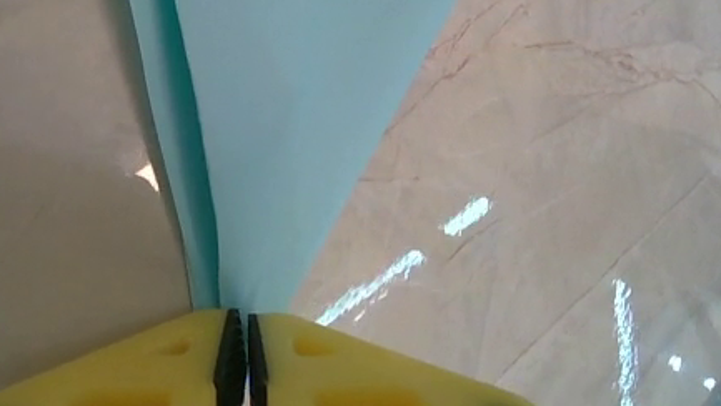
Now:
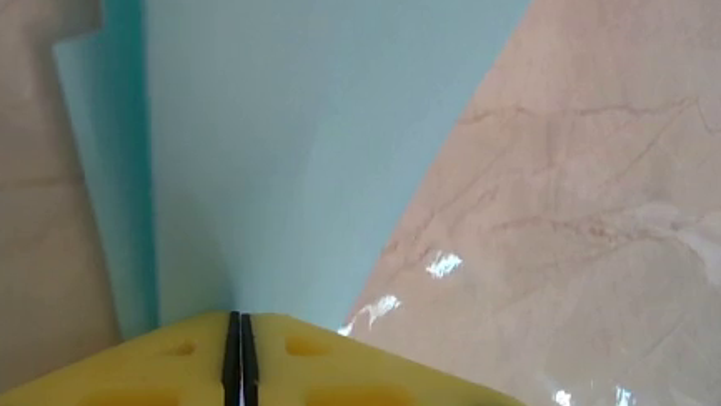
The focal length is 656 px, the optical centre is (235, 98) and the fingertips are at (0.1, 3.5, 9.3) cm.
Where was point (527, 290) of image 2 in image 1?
[561, 119]
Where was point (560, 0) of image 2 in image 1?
out of view
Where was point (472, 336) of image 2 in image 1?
[510, 165]
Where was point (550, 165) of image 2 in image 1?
out of view
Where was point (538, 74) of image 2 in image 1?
out of view
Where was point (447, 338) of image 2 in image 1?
[487, 163]
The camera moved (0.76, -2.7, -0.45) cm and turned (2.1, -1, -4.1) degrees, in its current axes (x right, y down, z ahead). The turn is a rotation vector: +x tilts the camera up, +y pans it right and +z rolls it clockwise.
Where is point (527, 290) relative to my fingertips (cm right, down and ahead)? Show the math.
Same point in image 1: (561, 119)
Lens distortion: small
Without the rotation = (561, 119) rotated by (-2.1, 1, 4.1) degrees = (573, 167)
Disparity in y = 167 - 290 = -123 px
Pixels from centre = 167 - 98 = 69 px
Depth = (focal length * move down - pixels from centre * move ahead) / disparity = (656 * (-2.7) - 69 * (-0.45)) / (-123) = (-1771.2 - (-31.05)) / (-123) = -1740.15 / (-123) = 14.1 cm
Right of the camera = (x - centre x) * depth / focal length = (527 - 235) * 14.1 / 656 = 6.3 cm
Down from the camera = (y - centre y) * depth / focal length = (290 - 98) * 14.1 / 656 = 4.1 cm
From the fingertips = (right, down, depth) - fingertips = (6.3, 4.1, 14.1) - (0.1, 3.5, 9.3) = (6.2, 0.6, 4.8) cm
Would closing now pinch that exact spot? no
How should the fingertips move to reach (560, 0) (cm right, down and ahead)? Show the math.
Same point in image 1: out of view, so can't triangulate
Estimated depth: about 12.8 cm
Right of the camera = (x - centre x) * depth / focal length = (560 - 235) * 12.8 / 656 = 6.3 cm
Down from the camera = (y - centre y) * depth / focal length = (0 - 98) * 12.8 / 656 = -1.9 cm
From the fingertips = (right, down, depth) - fingertips = (6.3, -1.9, 12.8) - (0.1, 3.5, 9.3) = (6.2, -5.4, 3.5) cm
Would closing now pinch that exact spot? no
